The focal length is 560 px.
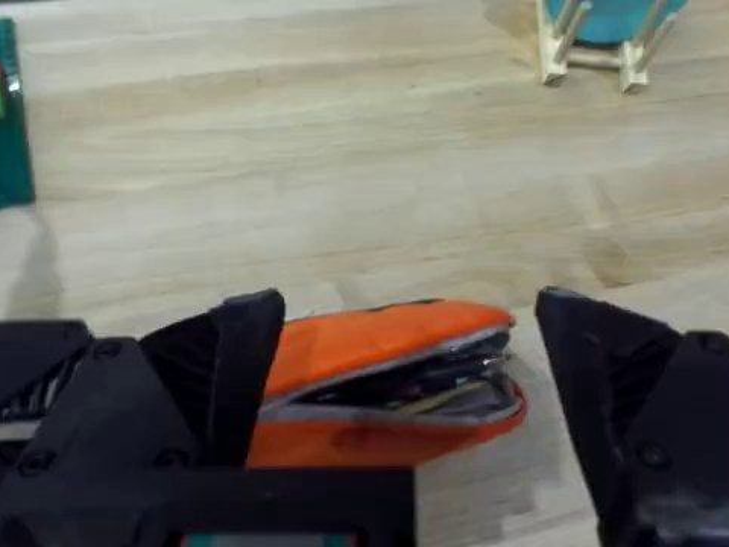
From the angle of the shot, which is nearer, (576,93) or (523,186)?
(523,186)

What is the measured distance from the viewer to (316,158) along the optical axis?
0.409 metres

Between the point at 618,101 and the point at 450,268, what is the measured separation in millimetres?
210

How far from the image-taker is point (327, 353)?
26.9cm

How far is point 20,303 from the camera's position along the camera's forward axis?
0.366 metres

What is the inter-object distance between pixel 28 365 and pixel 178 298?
134mm

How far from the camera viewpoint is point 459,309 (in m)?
0.290

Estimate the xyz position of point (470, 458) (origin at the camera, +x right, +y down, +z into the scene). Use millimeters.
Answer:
(65, 114, 341)

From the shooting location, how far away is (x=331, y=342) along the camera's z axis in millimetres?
275

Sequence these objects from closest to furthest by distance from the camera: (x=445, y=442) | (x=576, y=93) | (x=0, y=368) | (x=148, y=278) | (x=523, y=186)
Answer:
(x=0, y=368), (x=445, y=442), (x=148, y=278), (x=523, y=186), (x=576, y=93)

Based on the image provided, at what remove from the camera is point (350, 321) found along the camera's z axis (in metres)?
0.289

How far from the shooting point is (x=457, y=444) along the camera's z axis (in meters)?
0.272

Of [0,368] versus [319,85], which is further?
[319,85]

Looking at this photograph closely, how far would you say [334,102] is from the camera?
1.401 ft

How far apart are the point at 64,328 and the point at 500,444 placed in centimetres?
24.8

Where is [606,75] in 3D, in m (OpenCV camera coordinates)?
(0.202, -0.166, 0.448)

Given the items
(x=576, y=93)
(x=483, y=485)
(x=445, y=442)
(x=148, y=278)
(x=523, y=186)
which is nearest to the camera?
(x=445, y=442)

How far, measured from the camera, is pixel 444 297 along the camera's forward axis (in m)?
0.376

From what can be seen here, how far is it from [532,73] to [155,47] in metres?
0.298

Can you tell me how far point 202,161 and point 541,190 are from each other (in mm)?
248

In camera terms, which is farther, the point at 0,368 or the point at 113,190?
the point at 113,190

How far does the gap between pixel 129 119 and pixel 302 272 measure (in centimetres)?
17.4

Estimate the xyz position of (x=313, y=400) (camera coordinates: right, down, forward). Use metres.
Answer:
(-0.024, 0.060, 0.266)
